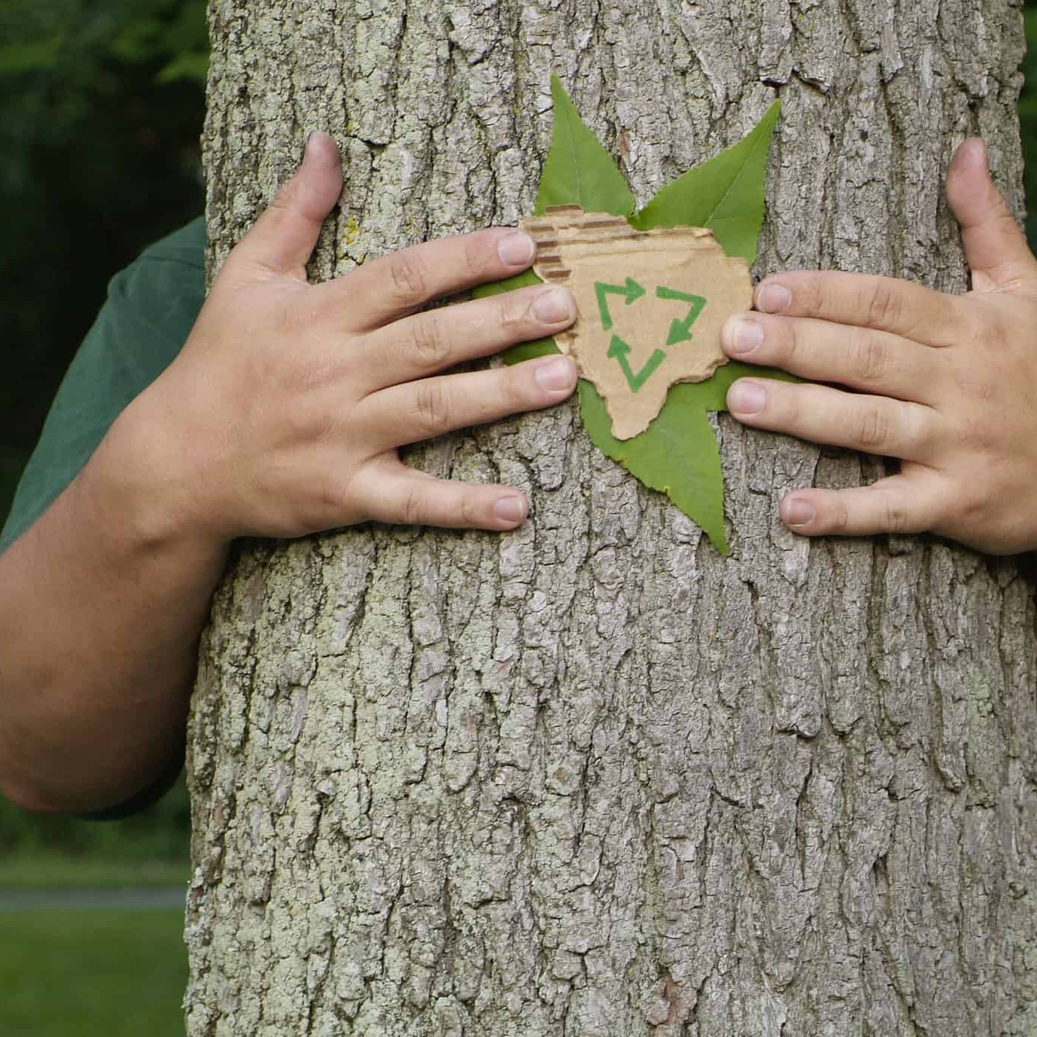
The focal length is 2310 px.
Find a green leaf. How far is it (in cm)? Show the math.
Pixel: (675, 205)
Endpoints: (553, 78), (725, 552)
Apparent size = √((725 − 553)² + (552 − 78)²) = 504 px
Real size ≈ 20.5 cm
Distance from the camera = focal length × real size / apparent size = 2310 × 20.5 / 504 = 94.0 cm
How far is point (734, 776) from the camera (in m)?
0.94
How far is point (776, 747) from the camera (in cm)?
94.6
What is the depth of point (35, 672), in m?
1.07
